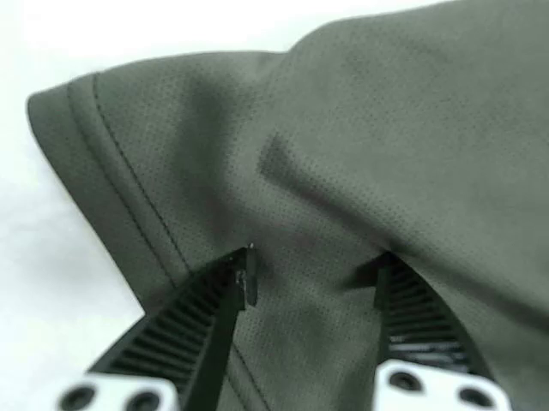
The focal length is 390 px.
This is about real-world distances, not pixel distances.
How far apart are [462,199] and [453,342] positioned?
0.174ft

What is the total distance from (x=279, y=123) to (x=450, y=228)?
61 millimetres

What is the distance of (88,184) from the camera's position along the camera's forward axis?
0.374 feet

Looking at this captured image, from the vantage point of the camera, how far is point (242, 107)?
105 mm

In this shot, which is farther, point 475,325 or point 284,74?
point 475,325

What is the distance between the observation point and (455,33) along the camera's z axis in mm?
111

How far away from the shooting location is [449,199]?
119 millimetres

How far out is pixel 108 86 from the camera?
105 millimetres

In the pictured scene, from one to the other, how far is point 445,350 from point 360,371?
0.064 metres

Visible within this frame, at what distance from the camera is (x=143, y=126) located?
108 millimetres

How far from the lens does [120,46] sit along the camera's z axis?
10.6 centimetres

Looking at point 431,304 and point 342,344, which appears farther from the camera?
point 342,344

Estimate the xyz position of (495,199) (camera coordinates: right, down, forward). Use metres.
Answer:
(0.069, -0.002, 0.122)

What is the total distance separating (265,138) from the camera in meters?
0.109

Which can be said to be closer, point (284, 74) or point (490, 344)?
point (284, 74)

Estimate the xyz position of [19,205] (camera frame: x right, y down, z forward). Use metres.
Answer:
(-0.080, -0.001, 0.122)

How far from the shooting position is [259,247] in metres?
0.121

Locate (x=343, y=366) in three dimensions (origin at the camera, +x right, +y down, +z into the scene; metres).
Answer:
(0.024, 0.056, 0.137)

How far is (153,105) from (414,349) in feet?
0.290

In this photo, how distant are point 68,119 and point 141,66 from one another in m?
0.026

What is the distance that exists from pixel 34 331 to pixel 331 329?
0.345ft
